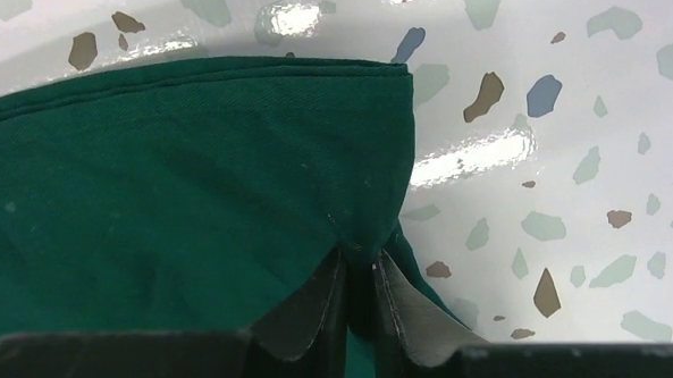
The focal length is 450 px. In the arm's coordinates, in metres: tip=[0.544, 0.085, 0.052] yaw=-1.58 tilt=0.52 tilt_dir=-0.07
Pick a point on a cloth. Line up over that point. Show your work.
Cloth: pixel (168, 196)
Going straight down, the gripper lands at: (359, 258)
Offset right in the image ~ -0.070 m
Offset up in the image ~ 0.013 m
Image right, in the arm's axes = (cos(yaw), sin(yaw)) = (cos(-1.58), sin(-1.58)) = (-0.009, -1.000)
Image up, in the arm's axes = (-sin(yaw), cos(yaw)) = (1.000, -0.009)
Move = offset right * image right + offset up * image up = -0.070 * (-0.009, -1.000) + 0.013 * (1.000, -0.009) = (0.014, 0.070) m
New position = tip + move = (0.544, 0.085) + (0.014, 0.070) = (0.558, 0.155) m
Distance to move = sqrt(0.014**2 + 0.070**2) = 0.071 m
Lined up already (within 0.02 m)? 0.071 >= 0.02, so no
